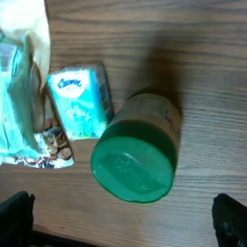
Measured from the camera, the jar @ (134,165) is 16.4 cm away.
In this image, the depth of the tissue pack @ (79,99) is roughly 21.9 cm.
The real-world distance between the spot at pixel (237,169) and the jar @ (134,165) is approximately 13.7 cm.
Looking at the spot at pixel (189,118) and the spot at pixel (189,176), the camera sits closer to the spot at pixel (189,118).
